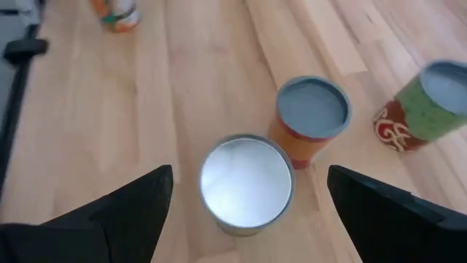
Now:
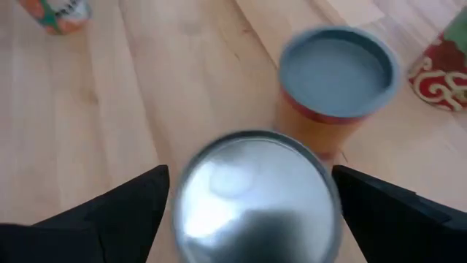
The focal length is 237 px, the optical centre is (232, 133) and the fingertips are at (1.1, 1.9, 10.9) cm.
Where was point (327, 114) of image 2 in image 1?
[302, 133]
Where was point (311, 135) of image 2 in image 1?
[291, 146]
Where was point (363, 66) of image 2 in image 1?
[332, 106]
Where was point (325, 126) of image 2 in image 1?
[300, 142]
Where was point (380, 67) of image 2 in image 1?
[341, 108]
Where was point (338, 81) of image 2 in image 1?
[313, 113]
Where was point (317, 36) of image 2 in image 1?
[303, 81]
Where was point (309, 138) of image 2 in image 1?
[289, 148]
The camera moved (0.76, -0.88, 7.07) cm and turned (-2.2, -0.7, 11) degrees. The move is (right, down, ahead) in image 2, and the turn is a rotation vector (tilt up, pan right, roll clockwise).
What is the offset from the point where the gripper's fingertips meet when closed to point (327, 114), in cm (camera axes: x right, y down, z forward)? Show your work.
Match in image 1: (302, 133)
Lens distortion: small
With the camera's turn undone = (302, 133) rotated by (2.2, 0.7, -11) degrees = (303, 110)
Disparity in x = 303 - 327 = -24 px
Pixels from centre = 303 - 232 = 71 px
Depth = (focal length * move right - pixels from centre * move ahead) / disparity = (237 * 0.76 - 71 * 7.07) / (-24) = (180.12 - 501.97) / (-24) = -321.85 / (-24) = 13.4 cm
Right of the camera = (x - centre x) * depth / focal length = (327 - 232) * 13.4 / 237 = 5.4 cm
Down from the camera = (y - centre y) * depth / focal length = (114 - 133) * 13.4 / 237 = -1.1 cm
From the fingertips = (right, down, depth) - fingertips = (5.4, -1.1, 13.4) - (1.1, 1.9, 10.9) = (4.3, -3.0, 2.5) cm
Between the fingers? no
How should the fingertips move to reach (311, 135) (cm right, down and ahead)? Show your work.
Match in image 1: (291, 146)
Lens distortion: small, but the shift is too small to rely on once the turn is undone
Depth ~ 14.8 cm
Right of the camera = (x - centre x) * depth / focal length = (311 - 232) * 14.8 / 237 = 4.9 cm
Down from the camera = (y - centre y) * depth / focal length = (135 - 133) * 14.8 / 237 = 0.1 cm
From the fingertips = (right, down, depth) - fingertips = (4.9, 0.1, 14.8) - (1.1, 1.9, 10.9) = (3.8, -1.8, 3.9) cm
Between the fingers? no
